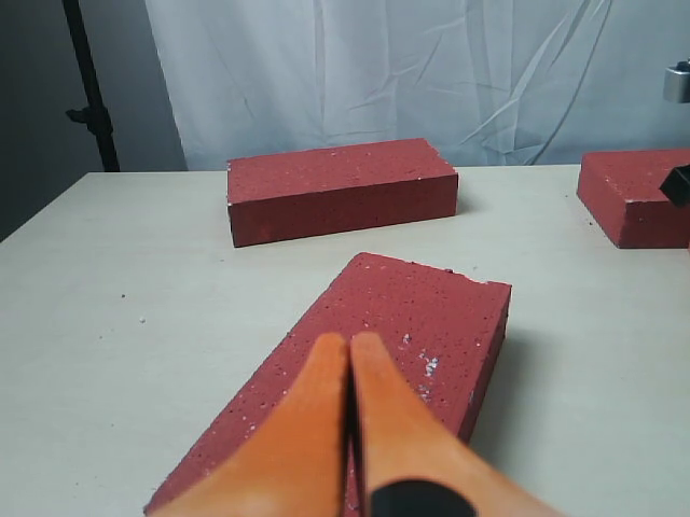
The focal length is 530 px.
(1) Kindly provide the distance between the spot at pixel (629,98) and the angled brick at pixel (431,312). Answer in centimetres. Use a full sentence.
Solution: The 3D distance between the spot at pixel (629,98) and the angled brick at pixel (431,312) comes to 48.9 cm.
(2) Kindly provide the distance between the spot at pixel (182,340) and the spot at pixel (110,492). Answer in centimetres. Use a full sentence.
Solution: The 3D distance between the spot at pixel (182,340) and the spot at pixel (110,492) comes to 13.0 cm.
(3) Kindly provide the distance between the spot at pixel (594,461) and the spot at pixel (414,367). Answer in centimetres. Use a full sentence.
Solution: The 3D distance between the spot at pixel (594,461) and the spot at pixel (414,367) comes to 11.6 cm.
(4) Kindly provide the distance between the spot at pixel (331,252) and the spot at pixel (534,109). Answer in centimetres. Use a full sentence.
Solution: The 3D distance between the spot at pixel (331,252) and the spot at pixel (534,109) comes to 35.7 cm.
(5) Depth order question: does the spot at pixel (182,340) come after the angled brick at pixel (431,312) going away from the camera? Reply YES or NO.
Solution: YES
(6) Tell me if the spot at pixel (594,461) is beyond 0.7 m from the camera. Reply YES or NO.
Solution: NO
